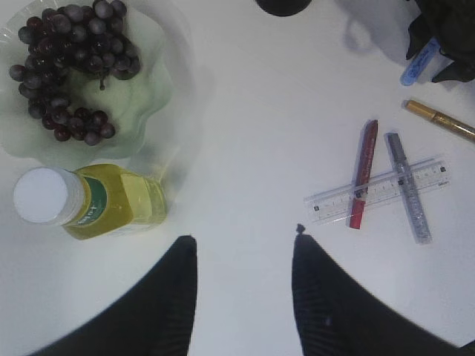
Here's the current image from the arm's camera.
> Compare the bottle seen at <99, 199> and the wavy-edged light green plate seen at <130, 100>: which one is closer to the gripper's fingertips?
The bottle
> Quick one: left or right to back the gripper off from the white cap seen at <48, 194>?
Right
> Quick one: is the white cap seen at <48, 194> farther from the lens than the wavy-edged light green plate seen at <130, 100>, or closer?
Closer
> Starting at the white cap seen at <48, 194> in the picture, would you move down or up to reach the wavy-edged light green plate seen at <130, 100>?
Up
